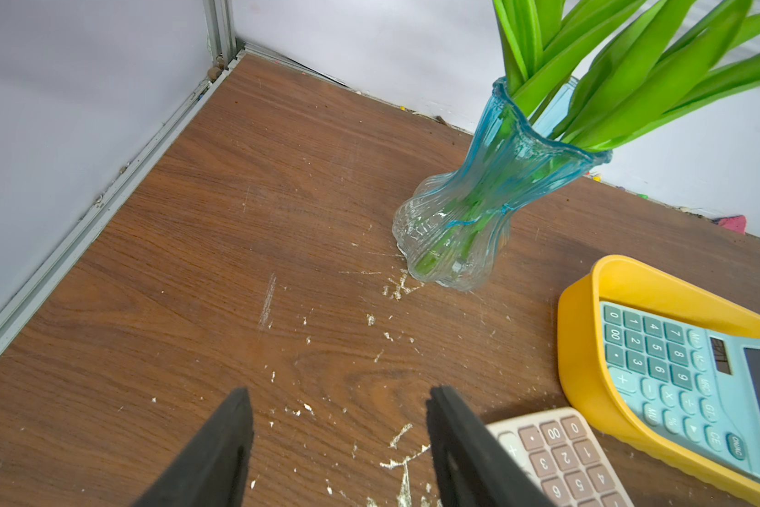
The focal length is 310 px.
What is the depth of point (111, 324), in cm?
27.1
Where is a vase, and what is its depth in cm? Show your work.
Position in the image: (450, 229)
Opposite edges: (407, 262), (568, 106)
Apparent size = √((568 − 407)² + (262 − 106)²) = 224 px
Physical size ≈ 18.3 cm
Distance from the camera = focal length × physical size ÷ apparent size = 310 × 18.3 ÷ 224 = 25.3 cm
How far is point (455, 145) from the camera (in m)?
0.458
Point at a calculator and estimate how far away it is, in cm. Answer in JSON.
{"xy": [548, 441], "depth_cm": 26.5}
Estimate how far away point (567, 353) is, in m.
0.304
